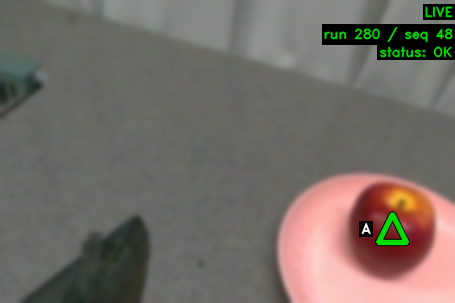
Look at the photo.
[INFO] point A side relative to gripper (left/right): right
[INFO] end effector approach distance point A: 21.4 cm
